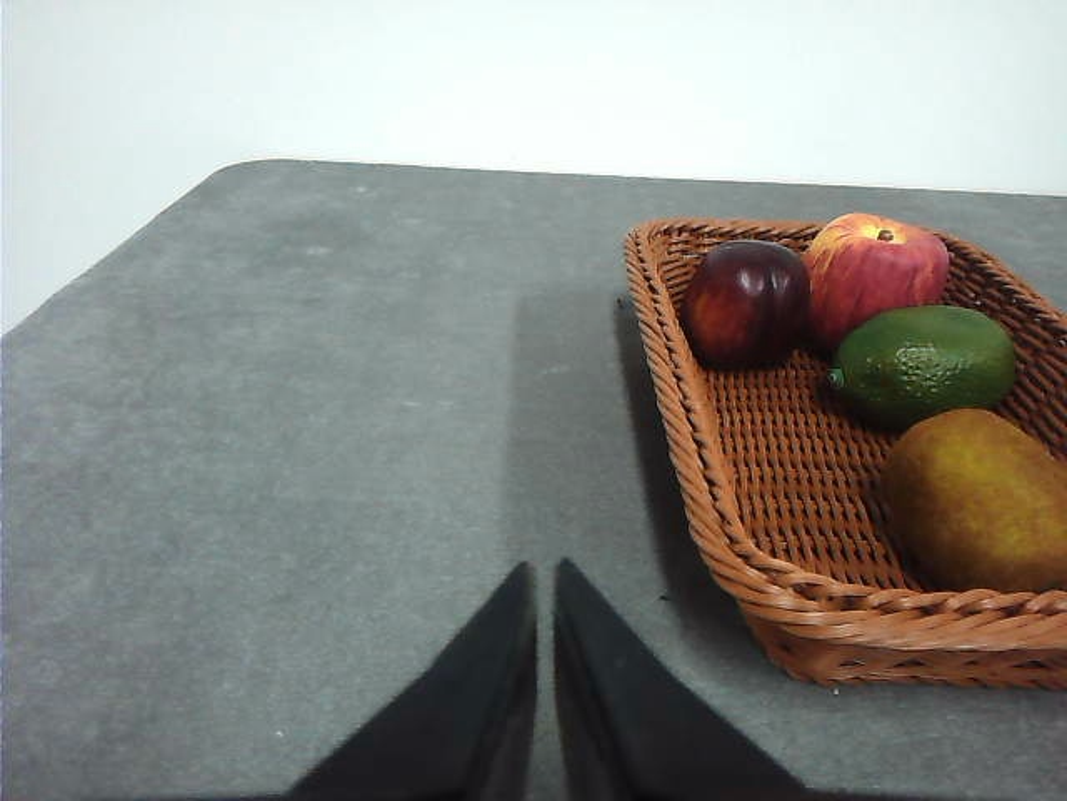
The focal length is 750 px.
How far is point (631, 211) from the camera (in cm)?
63.0
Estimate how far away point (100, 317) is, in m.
0.43
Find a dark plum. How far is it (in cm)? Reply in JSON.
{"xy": [746, 302], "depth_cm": 36.4}
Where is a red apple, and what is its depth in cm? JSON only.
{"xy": [876, 272], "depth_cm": 36.4}
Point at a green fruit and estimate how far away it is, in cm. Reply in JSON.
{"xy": [924, 359], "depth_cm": 32.5}
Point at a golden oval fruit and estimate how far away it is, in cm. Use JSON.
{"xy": [981, 501], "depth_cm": 24.8}
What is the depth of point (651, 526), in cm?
30.3
